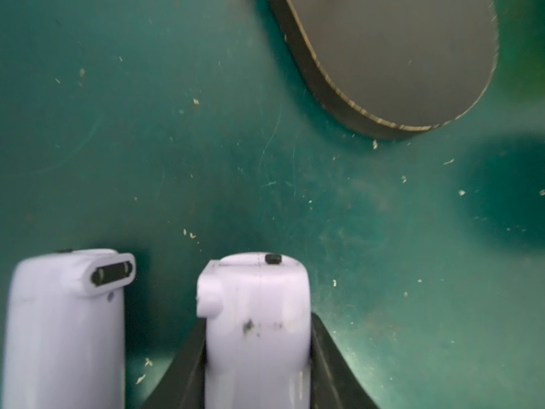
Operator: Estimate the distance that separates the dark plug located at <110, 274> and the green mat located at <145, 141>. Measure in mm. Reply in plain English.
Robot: Roughly 62 millimetres.
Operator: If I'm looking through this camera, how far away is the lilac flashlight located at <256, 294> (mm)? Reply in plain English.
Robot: Maybe 72 millimetres.
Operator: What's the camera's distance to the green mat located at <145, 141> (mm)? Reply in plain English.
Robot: I'd estimate 113 millimetres.
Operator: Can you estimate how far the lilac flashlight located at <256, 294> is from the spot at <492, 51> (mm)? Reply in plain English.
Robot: approx 182 millimetres
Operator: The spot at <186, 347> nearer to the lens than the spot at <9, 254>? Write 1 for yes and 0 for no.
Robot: 1
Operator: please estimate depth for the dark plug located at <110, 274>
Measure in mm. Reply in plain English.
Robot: Looks like 87 millimetres.
